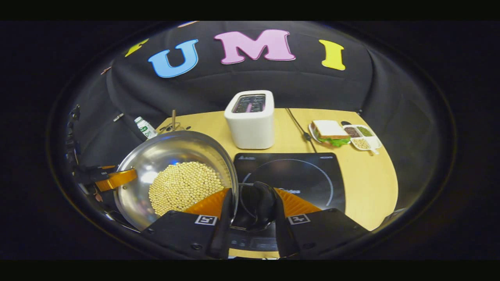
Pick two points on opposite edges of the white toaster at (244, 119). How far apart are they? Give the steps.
Physical span ≈ 11.3 cm
Opposite edges: (225, 119), (274, 119)
Span in pixels = 274 - 225 = 49 px
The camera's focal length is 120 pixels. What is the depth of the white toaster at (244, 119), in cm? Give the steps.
Depth = focal length · physical span / span in pixels = 120 · 11.3 / 49 = 27.7 cm
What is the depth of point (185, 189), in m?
0.177
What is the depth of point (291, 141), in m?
0.363
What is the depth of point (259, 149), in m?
0.350
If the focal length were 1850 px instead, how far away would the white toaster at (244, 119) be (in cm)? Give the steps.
Depth = focal length · physical span / span in pixels = 1850 · 11.3 / 49 = 426.6 cm
